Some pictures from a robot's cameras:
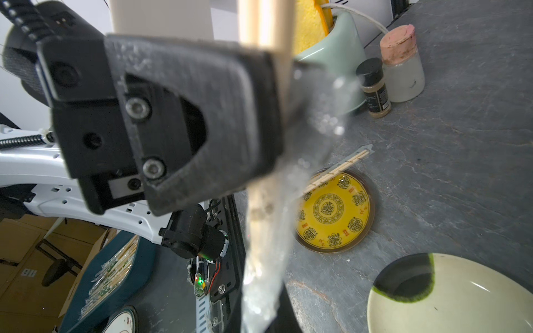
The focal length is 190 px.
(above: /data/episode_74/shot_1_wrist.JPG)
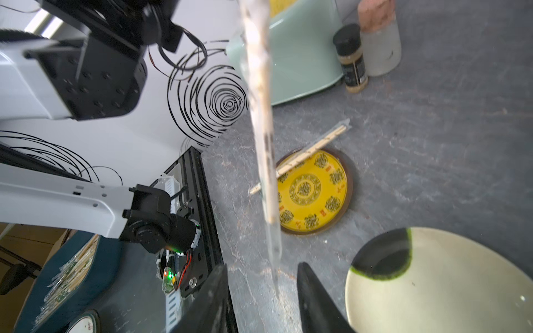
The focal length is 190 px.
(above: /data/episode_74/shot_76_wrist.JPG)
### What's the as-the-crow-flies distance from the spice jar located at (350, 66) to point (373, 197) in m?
0.211 m.

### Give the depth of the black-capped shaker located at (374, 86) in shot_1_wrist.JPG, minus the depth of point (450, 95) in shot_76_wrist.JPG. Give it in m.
0.065 m.

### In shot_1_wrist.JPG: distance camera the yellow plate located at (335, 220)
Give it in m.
0.318 m.

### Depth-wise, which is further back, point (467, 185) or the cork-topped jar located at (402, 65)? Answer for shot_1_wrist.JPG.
The cork-topped jar located at (402, 65).

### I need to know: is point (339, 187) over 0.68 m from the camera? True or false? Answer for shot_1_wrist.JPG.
False.

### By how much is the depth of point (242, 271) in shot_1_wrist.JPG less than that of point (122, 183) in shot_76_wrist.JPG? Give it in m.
0.238 m.

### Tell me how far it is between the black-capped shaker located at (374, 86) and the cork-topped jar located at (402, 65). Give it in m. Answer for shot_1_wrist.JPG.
0.052 m.

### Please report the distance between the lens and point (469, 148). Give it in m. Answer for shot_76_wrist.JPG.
0.226 m.

